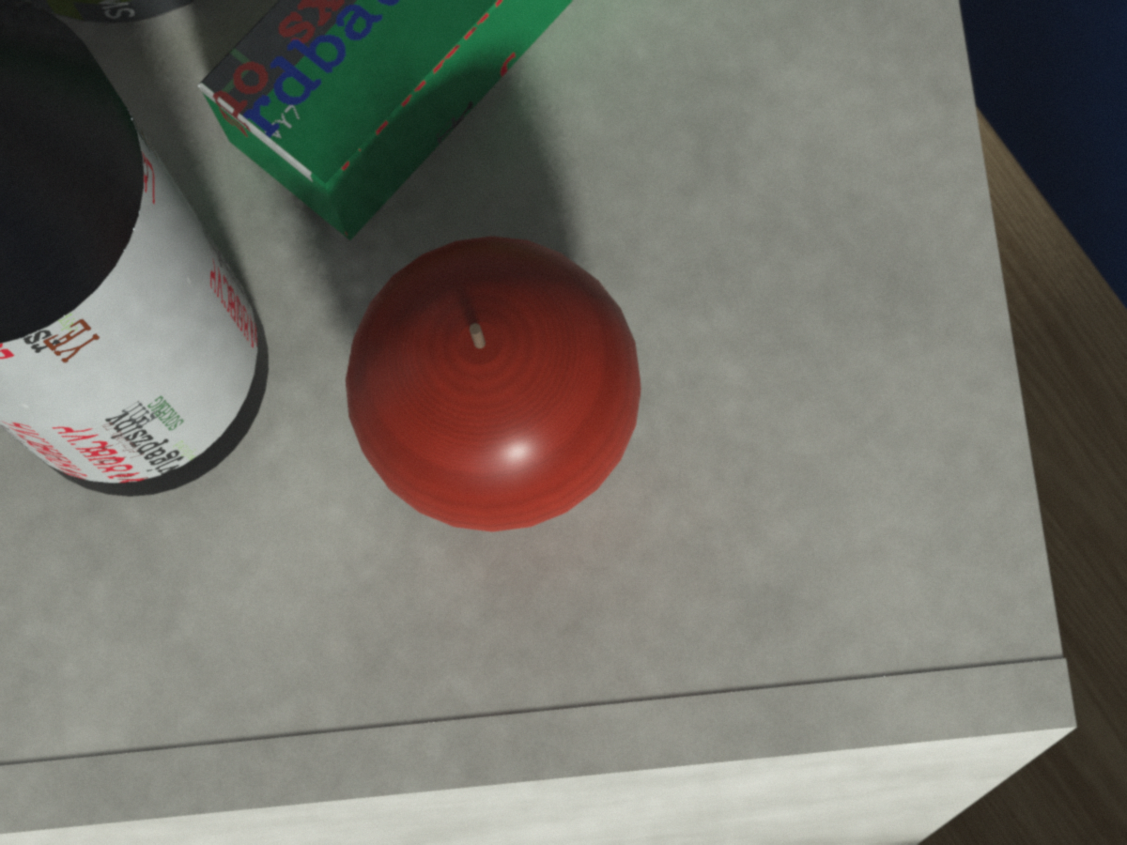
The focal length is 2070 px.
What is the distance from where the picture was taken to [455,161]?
21.45 inches

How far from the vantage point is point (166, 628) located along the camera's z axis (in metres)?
0.516

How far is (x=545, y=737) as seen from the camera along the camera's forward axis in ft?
1.647

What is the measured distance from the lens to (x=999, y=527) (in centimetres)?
50.9

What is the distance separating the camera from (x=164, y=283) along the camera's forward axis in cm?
43.6

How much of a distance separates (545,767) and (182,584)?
0.335ft

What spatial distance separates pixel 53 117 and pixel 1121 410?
2.636 ft

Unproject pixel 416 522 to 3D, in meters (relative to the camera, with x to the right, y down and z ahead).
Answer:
(-0.037, 0.025, 0.519)

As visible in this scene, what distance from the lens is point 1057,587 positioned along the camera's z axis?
1.060m

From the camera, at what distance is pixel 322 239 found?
54.1 centimetres

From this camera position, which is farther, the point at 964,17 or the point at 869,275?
the point at 964,17

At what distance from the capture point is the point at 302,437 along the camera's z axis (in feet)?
1.729

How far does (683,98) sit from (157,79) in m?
0.141

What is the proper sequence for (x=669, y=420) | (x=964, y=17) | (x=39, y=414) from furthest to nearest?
1. (x=964, y=17)
2. (x=669, y=420)
3. (x=39, y=414)

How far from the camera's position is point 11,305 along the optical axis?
0.391 metres

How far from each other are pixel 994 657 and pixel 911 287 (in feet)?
0.315

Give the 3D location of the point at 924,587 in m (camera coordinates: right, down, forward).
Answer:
(0.088, 0.040, 0.507)

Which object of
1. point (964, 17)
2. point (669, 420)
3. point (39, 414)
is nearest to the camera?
point (39, 414)

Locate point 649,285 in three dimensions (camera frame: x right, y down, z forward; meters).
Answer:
(0.022, -0.035, 0.532)

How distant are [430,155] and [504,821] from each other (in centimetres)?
19.2

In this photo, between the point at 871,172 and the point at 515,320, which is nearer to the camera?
the point at 515,320

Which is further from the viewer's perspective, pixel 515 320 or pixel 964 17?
pixel 964 17

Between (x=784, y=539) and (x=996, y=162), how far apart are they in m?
0.660
